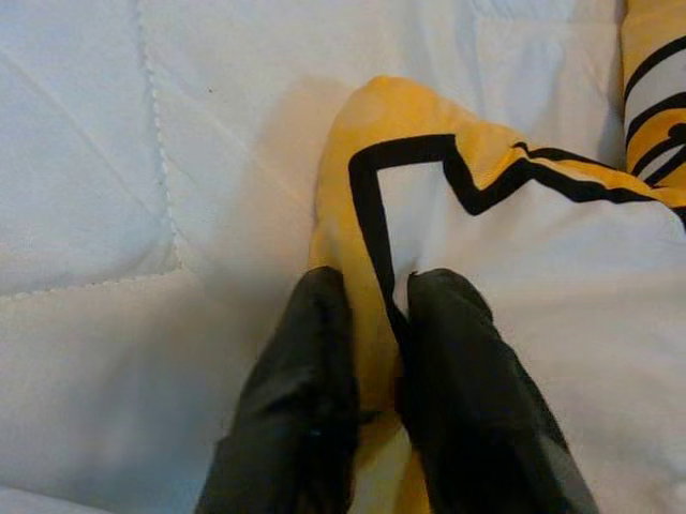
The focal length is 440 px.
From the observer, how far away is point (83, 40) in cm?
9.0

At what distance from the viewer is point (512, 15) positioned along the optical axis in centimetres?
15.3

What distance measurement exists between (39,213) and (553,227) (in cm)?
12.0

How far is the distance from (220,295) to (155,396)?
2.4cm

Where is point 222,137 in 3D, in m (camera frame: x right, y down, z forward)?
(-0.028, -0.027, 0.101)

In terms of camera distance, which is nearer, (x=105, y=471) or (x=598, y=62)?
(x=105, y=471)

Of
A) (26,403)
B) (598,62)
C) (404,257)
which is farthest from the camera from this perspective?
(598,62)

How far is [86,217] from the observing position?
8.6 centimetres

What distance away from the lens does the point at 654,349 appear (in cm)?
10.7

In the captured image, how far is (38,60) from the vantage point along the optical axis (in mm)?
85

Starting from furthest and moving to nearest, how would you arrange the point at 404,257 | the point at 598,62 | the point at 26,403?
the point at 598,62 → the point at 404,257 → the point at 26,403

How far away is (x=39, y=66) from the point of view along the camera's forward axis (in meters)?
0.085

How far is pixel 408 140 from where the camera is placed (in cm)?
10.9

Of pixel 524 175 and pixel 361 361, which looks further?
pixel 524 175

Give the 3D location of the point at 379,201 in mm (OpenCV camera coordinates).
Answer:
(9, -12, 102)

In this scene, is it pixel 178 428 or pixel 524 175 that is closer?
pixel 178 428

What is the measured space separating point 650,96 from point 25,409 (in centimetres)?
21.9

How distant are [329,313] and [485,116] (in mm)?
92

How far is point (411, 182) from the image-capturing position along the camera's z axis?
108 mm

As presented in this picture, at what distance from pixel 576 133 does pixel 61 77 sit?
15.8cm

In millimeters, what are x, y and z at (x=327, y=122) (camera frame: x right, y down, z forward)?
(-4, -33, 109)

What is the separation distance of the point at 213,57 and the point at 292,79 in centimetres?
1.9

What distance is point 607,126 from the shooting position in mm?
169
